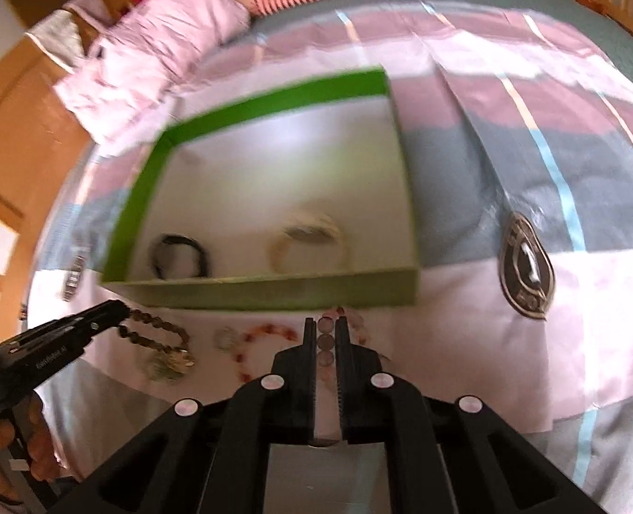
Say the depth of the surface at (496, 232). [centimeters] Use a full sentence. Along the camera's viewing axis, the surface at (496, 232) is 19.3 cm out.
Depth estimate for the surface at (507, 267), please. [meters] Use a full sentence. In this image, the depth of the surface at (507, 267) is roughly 0.177 m.
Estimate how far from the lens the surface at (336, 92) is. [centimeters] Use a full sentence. The distance from the camera to the surface at (336, 92) is 25.2 cm.
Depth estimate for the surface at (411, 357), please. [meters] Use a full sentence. The depth of the surface at (411, 357) is 0.181 m.
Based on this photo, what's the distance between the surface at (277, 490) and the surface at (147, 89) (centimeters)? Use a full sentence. A straight line from the surface at (277, 490) to the surface at (147, 89) would be 76.8 cm long.
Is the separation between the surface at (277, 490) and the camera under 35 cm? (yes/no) yes
